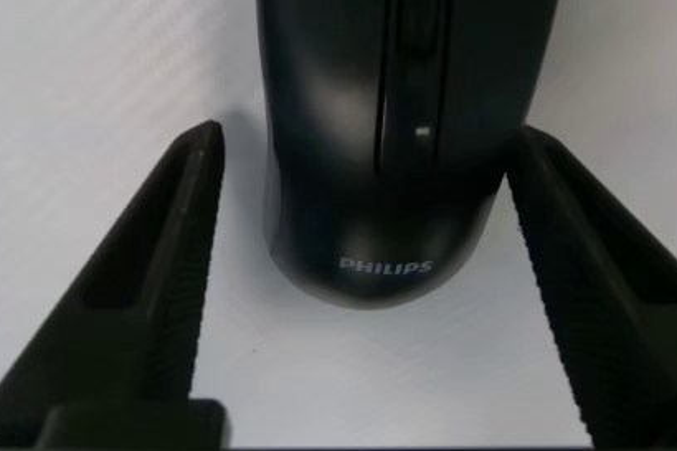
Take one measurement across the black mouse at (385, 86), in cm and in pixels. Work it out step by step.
Real size ≈ 5.3 cm
Edge pixels: (265, 86), (534, 86)
Apparent size = 534 - 265 = 269 px
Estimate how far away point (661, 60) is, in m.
0.134
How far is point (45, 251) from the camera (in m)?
0.155
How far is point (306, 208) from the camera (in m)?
0.111
